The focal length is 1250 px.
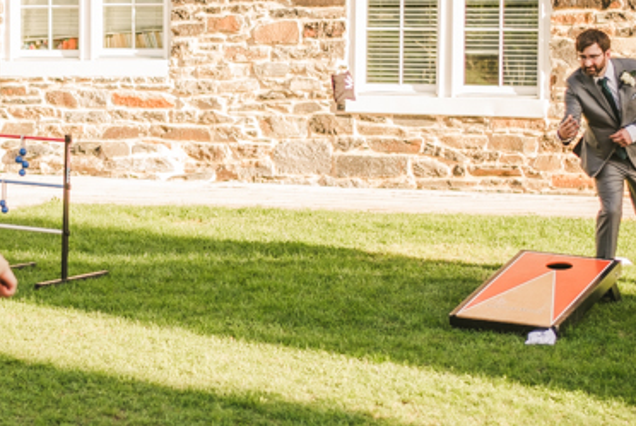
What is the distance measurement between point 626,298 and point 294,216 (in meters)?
3.41

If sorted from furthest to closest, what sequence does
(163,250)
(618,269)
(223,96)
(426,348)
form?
(223,96) → (163,250) → (618,269) → (426,348)

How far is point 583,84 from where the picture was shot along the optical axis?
8.02 meters

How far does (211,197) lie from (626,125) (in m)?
4.69

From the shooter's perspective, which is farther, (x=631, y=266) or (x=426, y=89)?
(x=426, y=89)

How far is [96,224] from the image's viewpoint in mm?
9719

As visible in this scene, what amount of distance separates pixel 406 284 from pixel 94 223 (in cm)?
303

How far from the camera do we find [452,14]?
40.1ft

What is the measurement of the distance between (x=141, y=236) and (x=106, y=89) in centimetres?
404

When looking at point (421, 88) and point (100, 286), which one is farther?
point (421, 88)

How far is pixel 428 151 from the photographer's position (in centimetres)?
1233

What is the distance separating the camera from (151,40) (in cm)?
1302

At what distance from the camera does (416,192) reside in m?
12.2

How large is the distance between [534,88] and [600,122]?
419cm

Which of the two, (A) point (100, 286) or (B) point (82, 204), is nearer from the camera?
(A) point (100, 286)

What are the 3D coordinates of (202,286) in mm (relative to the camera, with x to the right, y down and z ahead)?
(-709, 450, 7644)

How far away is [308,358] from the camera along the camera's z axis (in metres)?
6.04

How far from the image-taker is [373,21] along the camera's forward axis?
1246 centimetres

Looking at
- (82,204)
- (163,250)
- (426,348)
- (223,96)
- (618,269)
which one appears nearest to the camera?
(426,348)

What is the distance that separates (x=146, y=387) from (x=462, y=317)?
201cm

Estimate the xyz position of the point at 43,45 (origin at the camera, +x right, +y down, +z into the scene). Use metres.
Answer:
(-2.96, -1.81, 13.27)

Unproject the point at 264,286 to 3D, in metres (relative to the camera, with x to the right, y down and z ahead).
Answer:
(-0.33, 0.45, 7.68)

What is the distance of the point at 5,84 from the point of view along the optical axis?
1320cm
